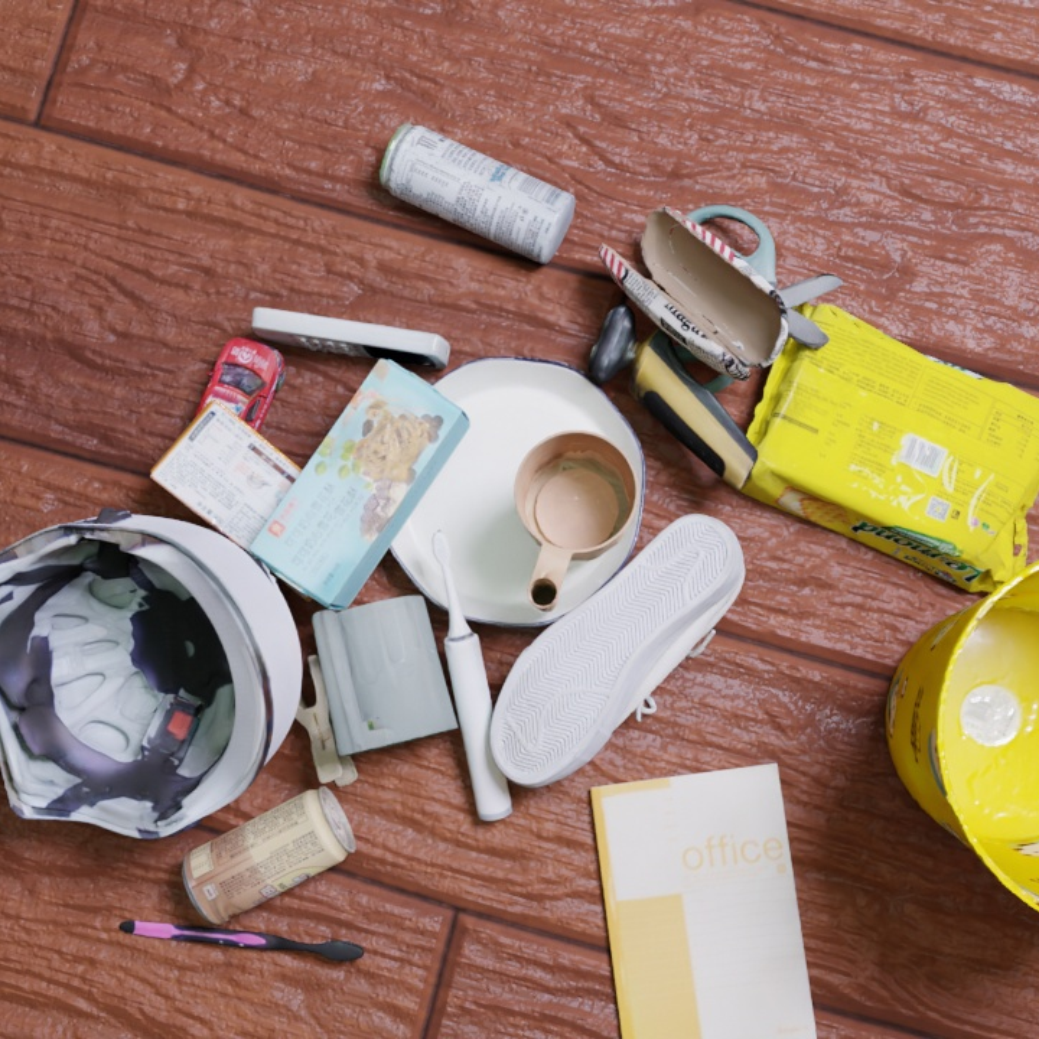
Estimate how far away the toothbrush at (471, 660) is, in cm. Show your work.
Opposite edges: (439, 532), (497, 821)
True span parallel to the image plane ≈ 21.7 cm
Apparent span = √((497 − 439)² + (821 − 532)²) = 295 px
Focal length ≈ 1320 px
Distance = focal length × true span / apparent span = 1320 × 21.7 / 295 = 97.1 cm
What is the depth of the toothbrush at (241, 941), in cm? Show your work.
Opposite edges: (121, 922), (363, 955)
True span parallel to the image plane ≈ 18.4 cm
Apparent span = √((363 − 121)² + (955 − 922)²) = 244 px
Distance = focal length × true span / apparent span = 1320 × 18.4 / 244 = 99.5 cm
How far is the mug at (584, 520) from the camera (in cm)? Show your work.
Opposite edges: (551, 436), (550, 609)
True span parallel to the image plane ≈ 12.2 cm
Apparent span = √((551 − 550)² + (609 − 436)²) = 173 px
Distance = focal length × true span / apparent span = 1320 × 12.2 / 173 = 93.1 cm
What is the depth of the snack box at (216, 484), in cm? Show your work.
Opposite edges: (180, 436), (274, 511)
True span parallel to the image plane ≈ 9.1 cm
Apparent span = √((274 − 180)² + (511 − 436)²) = 120 px
Distance = focal length × true span / apparent span = 1320 × 9.1 / 120 = 100.1 cm
